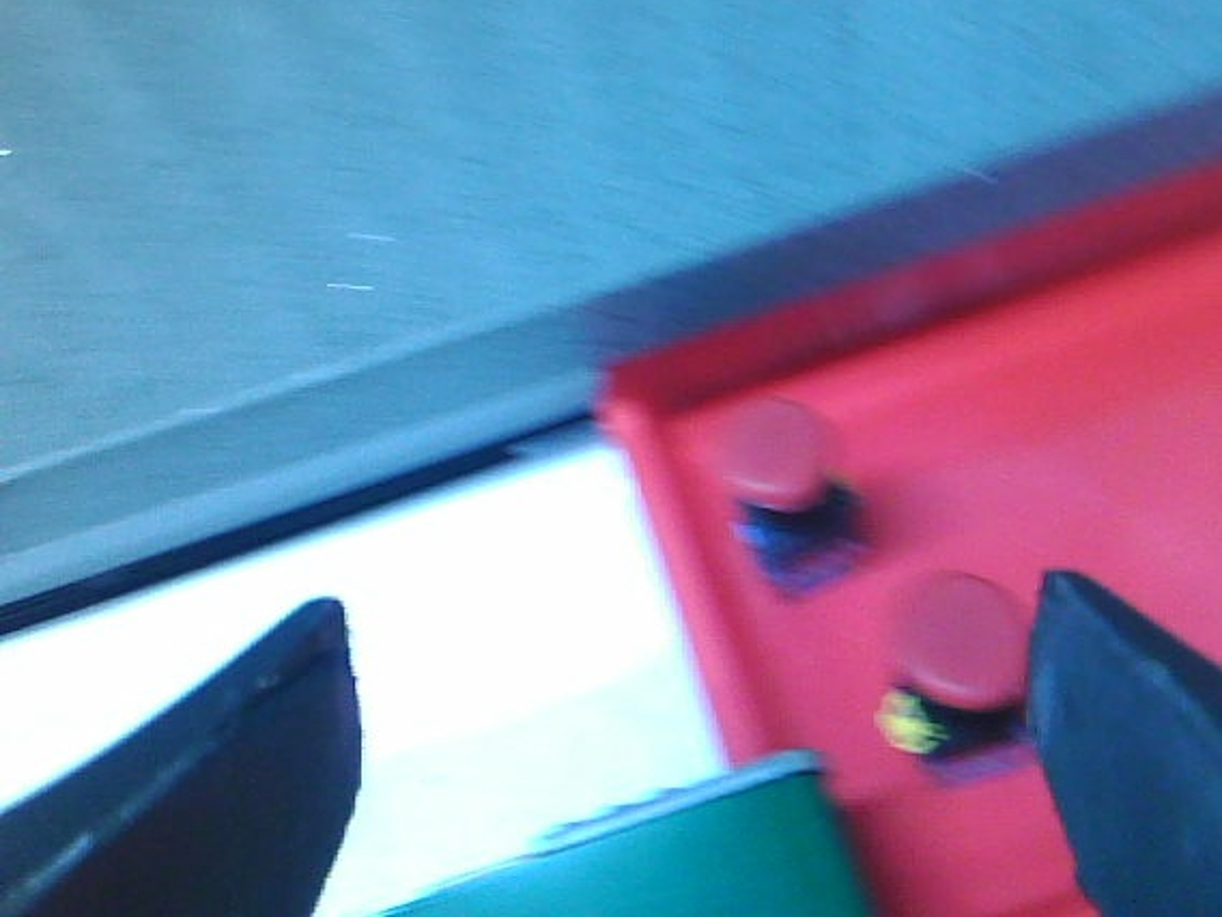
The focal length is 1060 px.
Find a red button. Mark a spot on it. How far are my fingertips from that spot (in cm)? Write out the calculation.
Where the fingertips would meet: pixel (709, 666), depth ≈ 11.7 cm
Red button: pixel (962, 631), depth ≈ 28.9 cm
Ahead = object depth − fingertip depth = 28.9 − 11.7 = 17.2 cm
Right of the fingertips ≈ 7.3 cm
Down from the fingertips ≈ 3.8 cm
Straight-line distance = √(ahead² + right² + down²) = √(17.2² + 7.3² + 3.8²) = 19.1 cm
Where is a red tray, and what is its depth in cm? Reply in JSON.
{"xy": [1149, 420], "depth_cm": 40.1}
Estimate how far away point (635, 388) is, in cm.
41.8
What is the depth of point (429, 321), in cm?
37.0
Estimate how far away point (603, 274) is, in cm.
37.1
